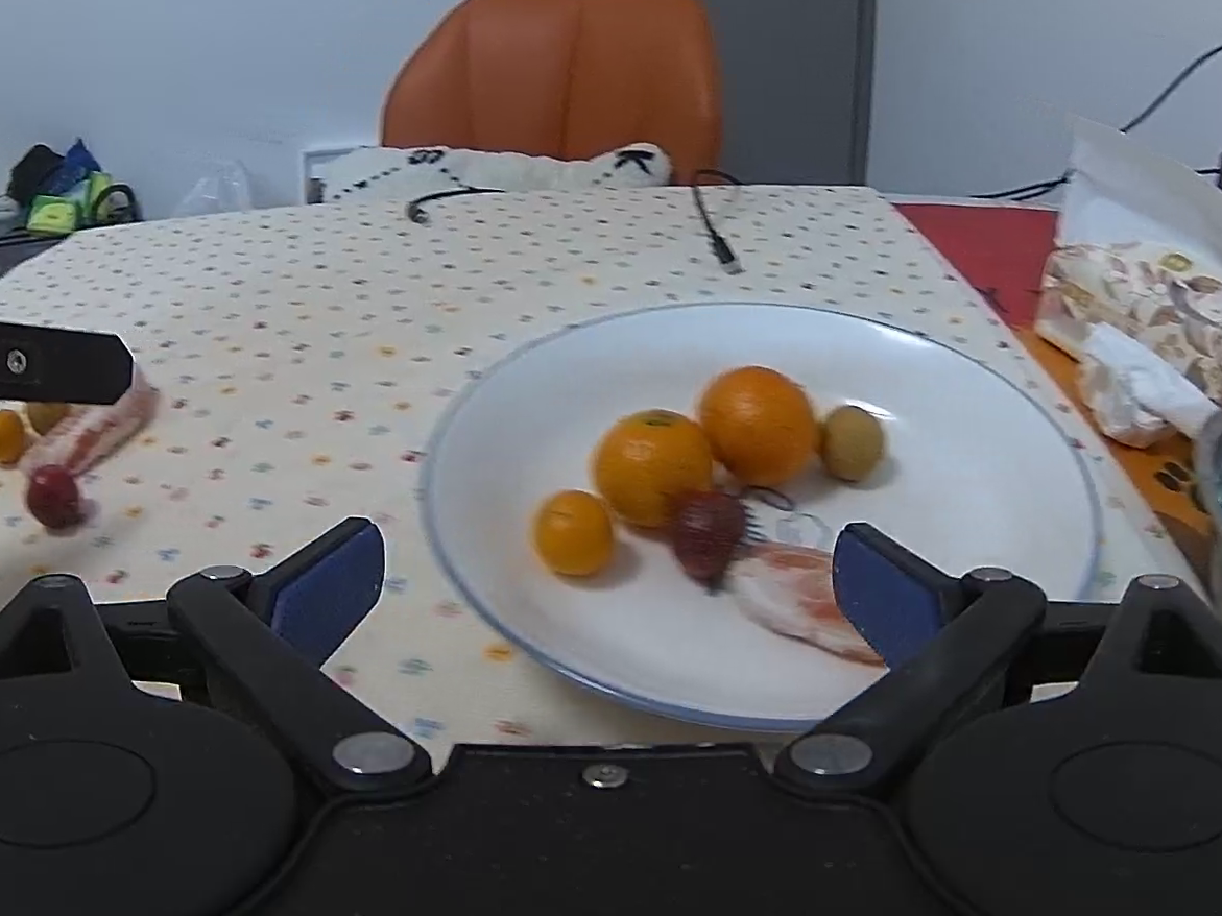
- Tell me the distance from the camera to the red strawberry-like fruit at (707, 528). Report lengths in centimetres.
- About 22.1 centimetres.
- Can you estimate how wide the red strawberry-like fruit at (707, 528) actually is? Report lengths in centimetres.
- Best guess: 2.1 centimetres.
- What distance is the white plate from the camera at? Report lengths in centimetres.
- About 24.5 centimetres.
